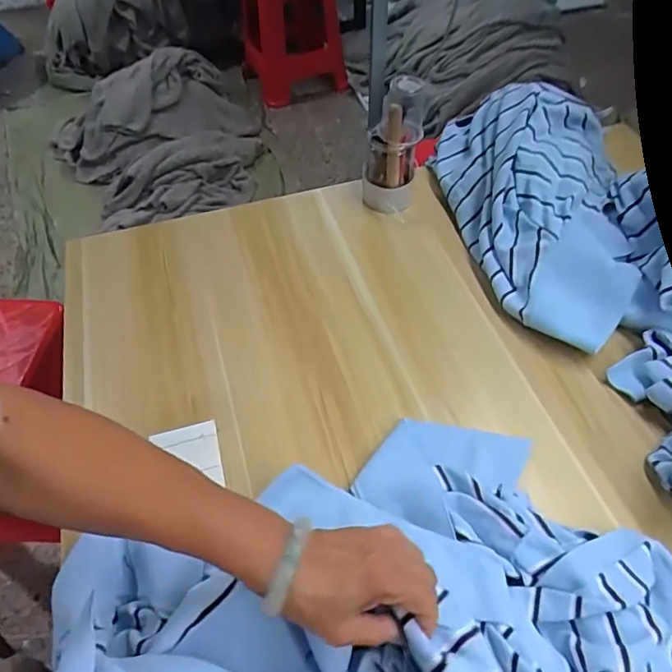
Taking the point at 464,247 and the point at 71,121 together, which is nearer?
the point at 464,247

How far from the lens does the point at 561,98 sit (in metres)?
0.769

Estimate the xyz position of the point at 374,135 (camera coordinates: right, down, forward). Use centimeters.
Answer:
(5.7, -30.0, 78.2)

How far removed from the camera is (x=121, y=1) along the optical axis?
2201mm

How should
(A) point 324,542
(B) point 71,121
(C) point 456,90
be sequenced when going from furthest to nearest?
1. (B) point 71,121
2. (C) point 456,90
3. (A) point 324,542

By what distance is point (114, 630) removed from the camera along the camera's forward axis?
0.469 metres

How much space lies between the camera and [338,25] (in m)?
2.349

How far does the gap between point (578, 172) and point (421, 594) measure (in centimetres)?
62.5

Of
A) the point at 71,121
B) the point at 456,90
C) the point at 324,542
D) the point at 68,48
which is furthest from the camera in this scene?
the point at 68,48

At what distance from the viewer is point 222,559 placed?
1.125ft

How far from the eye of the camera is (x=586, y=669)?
408mm

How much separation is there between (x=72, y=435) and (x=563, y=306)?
1.879ft

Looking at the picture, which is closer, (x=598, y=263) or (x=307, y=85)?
(x=598, y=263)

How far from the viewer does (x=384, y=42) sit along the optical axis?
2182 mm

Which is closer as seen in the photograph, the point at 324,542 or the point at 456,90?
the point at 324,542

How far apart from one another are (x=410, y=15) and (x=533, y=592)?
2333 millimetres

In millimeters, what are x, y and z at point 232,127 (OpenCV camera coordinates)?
(-406, -820, 2052)

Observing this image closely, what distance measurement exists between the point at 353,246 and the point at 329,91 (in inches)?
70.68

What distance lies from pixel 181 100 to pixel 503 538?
81.14 inches

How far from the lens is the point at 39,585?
118.2 cm

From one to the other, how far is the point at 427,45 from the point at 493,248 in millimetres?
1645

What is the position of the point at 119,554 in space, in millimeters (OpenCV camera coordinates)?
(-210, 212, 506)

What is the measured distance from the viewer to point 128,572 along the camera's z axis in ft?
1.643
